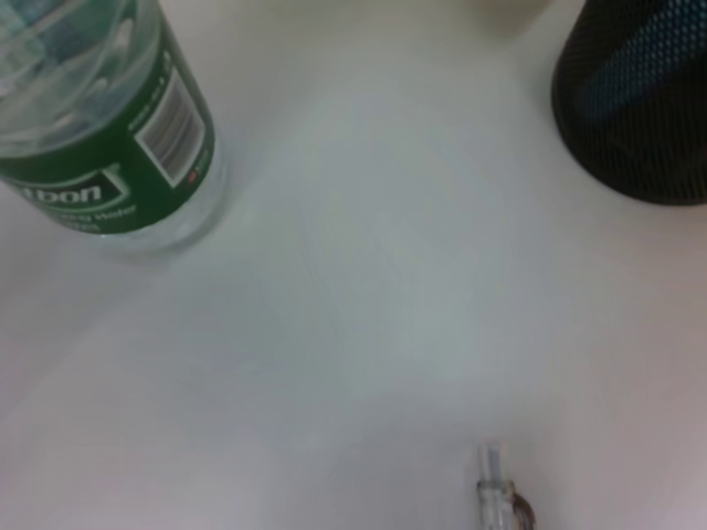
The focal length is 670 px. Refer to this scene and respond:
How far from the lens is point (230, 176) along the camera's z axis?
0.761 ft

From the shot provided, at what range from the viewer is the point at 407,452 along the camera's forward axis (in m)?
0.204

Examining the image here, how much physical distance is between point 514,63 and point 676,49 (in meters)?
0.071

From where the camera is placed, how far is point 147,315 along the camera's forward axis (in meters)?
0.218

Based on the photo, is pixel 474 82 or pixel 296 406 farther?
pixel 474 82

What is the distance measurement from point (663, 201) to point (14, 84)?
0.192 metres

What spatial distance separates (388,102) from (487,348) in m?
0.094

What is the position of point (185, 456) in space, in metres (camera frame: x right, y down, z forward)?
(-0.053, 0.058, 0.205)

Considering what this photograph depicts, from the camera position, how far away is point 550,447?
0.204 meters

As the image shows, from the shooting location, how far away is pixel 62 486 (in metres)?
0.203

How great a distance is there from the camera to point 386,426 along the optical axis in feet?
0.676

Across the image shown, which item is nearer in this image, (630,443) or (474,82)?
(630,443)

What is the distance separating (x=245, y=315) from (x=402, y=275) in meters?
0.053

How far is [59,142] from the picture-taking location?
0.145 metres

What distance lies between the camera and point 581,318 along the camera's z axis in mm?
215

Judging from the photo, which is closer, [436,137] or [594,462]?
[594,462]

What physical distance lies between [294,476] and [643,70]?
155 mm

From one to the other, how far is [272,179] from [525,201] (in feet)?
0.284

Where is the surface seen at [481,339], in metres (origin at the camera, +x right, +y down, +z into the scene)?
(0.038, 0.023, 0.213)

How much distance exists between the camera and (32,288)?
0.221 metres

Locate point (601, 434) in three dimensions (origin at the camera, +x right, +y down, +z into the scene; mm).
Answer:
(73, 51, 205)
